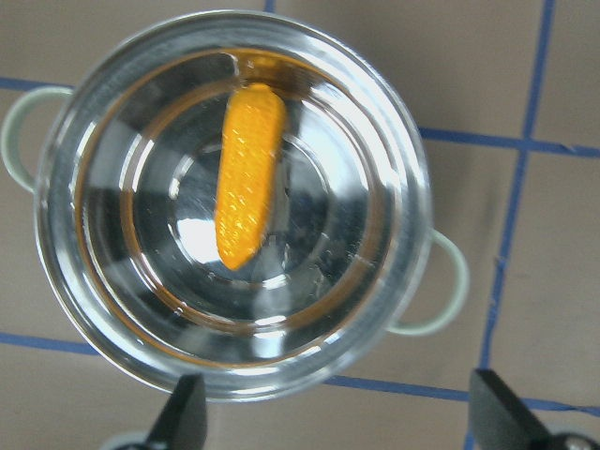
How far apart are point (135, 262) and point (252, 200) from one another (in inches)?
3.87

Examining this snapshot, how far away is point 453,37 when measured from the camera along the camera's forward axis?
36.9 cm

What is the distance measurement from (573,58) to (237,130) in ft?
0.966

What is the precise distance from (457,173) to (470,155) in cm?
2.0

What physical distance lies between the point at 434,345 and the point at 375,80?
248mm

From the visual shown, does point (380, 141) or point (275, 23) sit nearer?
point (275, 23)

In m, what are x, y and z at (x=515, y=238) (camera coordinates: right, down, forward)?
(0.185, 0.015, 0.383)

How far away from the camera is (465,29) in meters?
0.368

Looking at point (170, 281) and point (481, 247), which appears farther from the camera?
point (481, 247)

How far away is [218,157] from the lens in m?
0.350

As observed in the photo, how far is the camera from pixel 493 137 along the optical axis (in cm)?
37.5

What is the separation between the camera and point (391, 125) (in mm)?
267

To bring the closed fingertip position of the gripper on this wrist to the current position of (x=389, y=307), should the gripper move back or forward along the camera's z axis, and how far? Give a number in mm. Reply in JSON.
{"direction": "forward", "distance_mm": 105}

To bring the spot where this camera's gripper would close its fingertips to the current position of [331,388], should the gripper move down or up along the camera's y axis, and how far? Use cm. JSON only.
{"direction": "down", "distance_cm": 9.3}

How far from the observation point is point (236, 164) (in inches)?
12.01

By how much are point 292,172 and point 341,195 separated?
0.149 feet

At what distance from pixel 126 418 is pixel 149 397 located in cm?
3.1

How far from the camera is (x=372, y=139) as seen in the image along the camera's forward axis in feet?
0.964

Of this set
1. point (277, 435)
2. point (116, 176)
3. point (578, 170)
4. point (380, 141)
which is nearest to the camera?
point (380, 141)

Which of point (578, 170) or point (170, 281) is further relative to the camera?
point (578, 170)

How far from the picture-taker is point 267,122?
302 mm

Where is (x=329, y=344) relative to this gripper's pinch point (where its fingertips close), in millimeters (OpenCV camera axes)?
(4, 19, 118)

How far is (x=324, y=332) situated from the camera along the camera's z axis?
289mm

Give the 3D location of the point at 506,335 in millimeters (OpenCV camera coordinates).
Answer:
(181, 102, 390)

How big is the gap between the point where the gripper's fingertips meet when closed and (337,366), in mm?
116

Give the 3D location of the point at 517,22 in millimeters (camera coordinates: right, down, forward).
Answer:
(180, -169, 367)

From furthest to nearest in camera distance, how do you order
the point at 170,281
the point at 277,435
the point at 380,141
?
1. the point at 277,435
2. the point at 170,281
3. the point at 380,141
